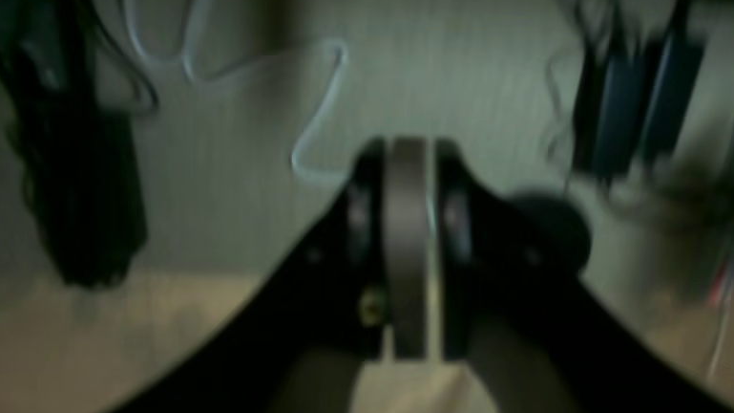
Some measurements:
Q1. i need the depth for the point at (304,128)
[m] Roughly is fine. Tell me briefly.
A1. I'd say 0.30 meters.

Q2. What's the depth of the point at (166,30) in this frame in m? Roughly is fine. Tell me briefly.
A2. 0.28 meters.

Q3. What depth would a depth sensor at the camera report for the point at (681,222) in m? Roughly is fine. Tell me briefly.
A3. That's 0.33 meters.

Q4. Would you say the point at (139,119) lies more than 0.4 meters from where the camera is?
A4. No.

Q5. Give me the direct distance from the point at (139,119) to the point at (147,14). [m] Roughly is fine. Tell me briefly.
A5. 0.05 meters or so.

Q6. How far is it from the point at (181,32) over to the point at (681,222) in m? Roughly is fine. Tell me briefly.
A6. Roughly 0.33 meters in a straight line.

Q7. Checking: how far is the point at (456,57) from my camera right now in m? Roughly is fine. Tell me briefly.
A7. Roughly 0.29 meters.

